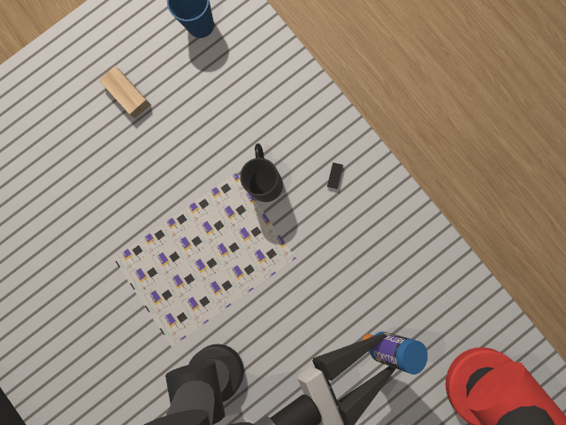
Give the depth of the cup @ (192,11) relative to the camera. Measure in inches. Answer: 37.5
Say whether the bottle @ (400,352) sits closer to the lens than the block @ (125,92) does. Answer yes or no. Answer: Yes
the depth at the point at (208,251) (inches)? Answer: 36.2
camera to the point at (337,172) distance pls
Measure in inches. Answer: 35.4
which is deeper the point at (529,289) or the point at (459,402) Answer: point at (529,289)
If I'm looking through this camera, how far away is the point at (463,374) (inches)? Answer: 32.2
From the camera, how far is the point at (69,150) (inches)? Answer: 37.9
